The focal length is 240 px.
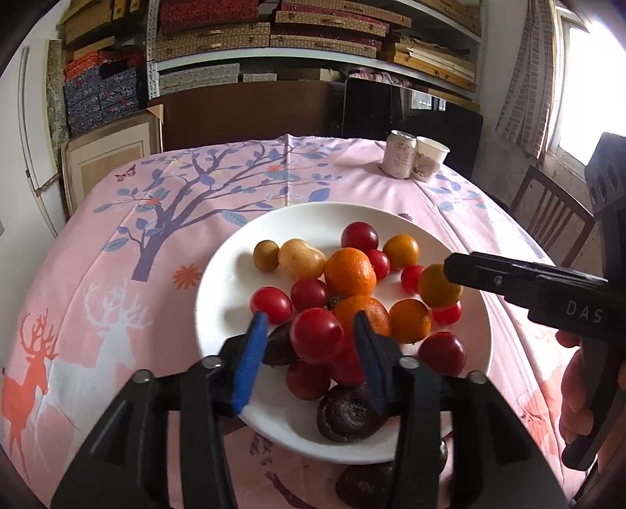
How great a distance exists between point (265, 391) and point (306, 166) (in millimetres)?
400

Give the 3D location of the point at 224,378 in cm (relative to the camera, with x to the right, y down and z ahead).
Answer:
(-2.9, 4.1, 7.1)

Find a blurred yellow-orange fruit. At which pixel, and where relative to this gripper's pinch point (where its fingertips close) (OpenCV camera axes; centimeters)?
(438, 285), offset (9.3, -1.5, 2.6)

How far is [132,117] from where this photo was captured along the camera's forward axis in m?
0.750

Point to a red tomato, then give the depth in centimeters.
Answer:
(316, 334), 12.7 centimeters

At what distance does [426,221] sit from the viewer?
33.9cm

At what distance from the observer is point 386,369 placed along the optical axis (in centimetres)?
7.4

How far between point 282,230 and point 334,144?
41.1 cm

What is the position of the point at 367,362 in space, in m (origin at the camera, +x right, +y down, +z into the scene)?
(0.022, 0.040, 0.085)

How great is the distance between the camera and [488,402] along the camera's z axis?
50 millimetres

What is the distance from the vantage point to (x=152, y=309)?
193 mm

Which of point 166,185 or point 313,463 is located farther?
point 166,185

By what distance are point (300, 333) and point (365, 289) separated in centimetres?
7.6

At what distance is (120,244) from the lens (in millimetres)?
250

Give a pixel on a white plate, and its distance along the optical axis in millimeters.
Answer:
(219, 297), 185 millimeters

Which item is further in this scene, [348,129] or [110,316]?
[348,129]

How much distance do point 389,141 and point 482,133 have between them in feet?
4.481

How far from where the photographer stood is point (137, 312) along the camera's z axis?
18.8 cm

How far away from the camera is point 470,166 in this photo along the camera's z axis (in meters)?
1.246

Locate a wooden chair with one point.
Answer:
[548,211]

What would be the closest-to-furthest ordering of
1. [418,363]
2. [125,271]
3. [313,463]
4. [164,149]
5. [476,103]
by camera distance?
[418,363] → [313,463] → [125,271] → [164,149] → [476,103]
